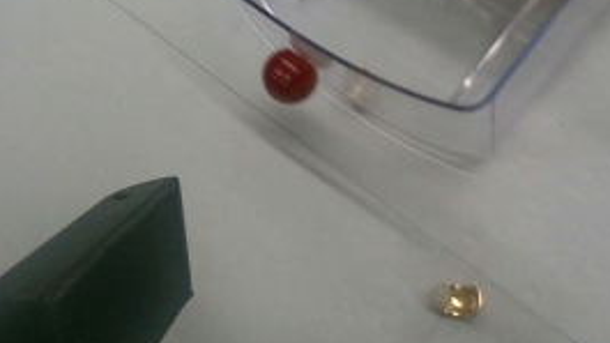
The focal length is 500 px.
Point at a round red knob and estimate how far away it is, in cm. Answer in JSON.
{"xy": [288, 70], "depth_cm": 15.1}
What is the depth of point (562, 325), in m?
0.149
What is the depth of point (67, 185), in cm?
18.0
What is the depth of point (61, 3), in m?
0.214
